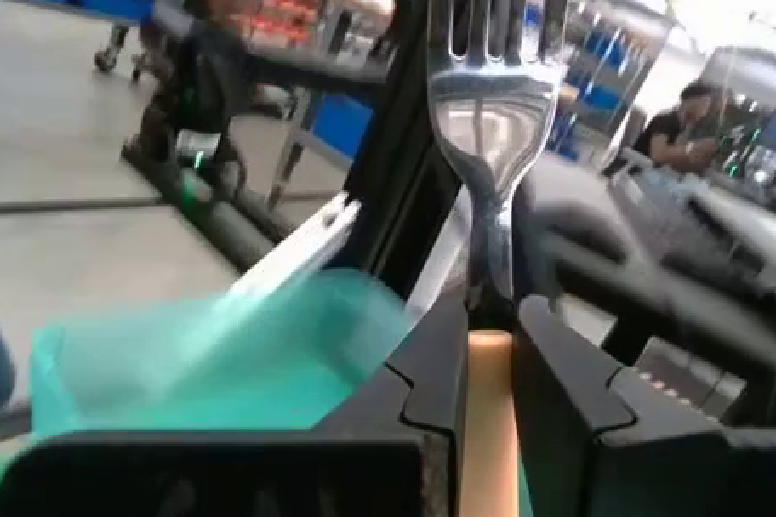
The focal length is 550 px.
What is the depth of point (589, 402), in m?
0.065
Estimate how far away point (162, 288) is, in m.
1.551
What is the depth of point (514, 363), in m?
0.094
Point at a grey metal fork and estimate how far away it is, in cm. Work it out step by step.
Pixel: (492, 90)
Edges: (430, 115), (549, 125)
Size in pixels = √((549 - 430)² + (125 - 115)²) = 119 px
Physical size ≈ 2.4 cm
Distance from the camera = focal length × physical size / size in pixels = 550 × 2.4 / 119 = 11.1 cm
